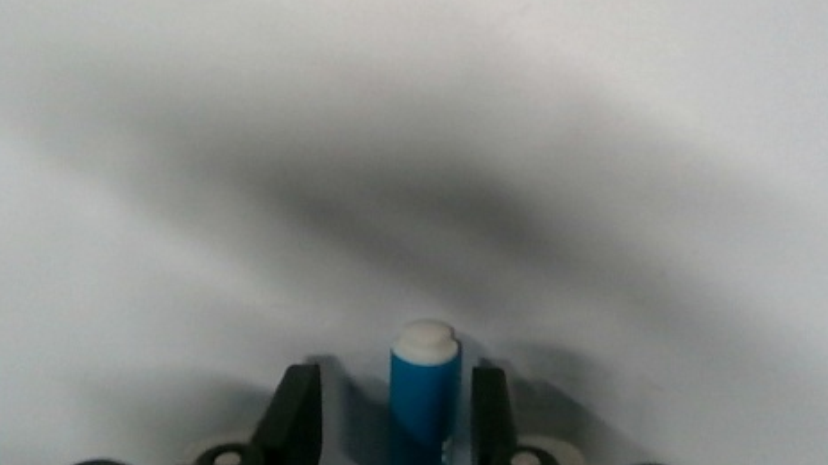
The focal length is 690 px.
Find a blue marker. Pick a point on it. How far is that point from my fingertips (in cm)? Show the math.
Where the fingertips would meet: at (400, 410), depth ≈ 16.4 cm
Blue marker: at (421, 460), depth ≈ 15.8 cm
Ahead = object depth − fingertip depth = 15.8 − 16.4 = -0.6 cm
Right of the fingertips ≈ 0.5 cm
Down from the fingertips ≈ 0.9 cm
Distance = √(ahead² + right² + down²) = √((-0.6)² + 0.5² + 0.9²) = 1.2 cm
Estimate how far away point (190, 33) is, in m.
0.160
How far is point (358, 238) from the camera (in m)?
0.164
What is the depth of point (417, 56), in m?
0.159
